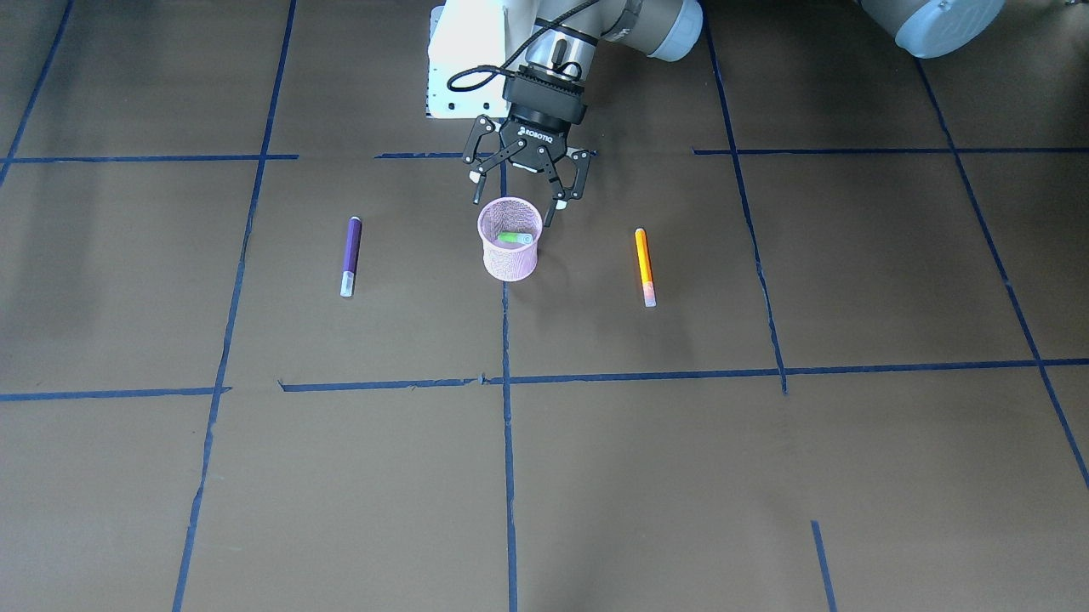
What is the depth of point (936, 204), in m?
1.003
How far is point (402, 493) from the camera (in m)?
0.768
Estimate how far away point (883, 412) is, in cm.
84.3
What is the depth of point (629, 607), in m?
0.724
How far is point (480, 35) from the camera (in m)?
0.965
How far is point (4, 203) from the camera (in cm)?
91.6
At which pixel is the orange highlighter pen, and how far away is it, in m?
(647, 271), 0.911 m
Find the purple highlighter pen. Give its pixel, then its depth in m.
(354, 229), 0.918 m
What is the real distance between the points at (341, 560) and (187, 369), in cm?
34.8
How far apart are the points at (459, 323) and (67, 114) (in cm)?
76.7
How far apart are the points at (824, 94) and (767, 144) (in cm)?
17.4
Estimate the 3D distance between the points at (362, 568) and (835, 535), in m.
0.606
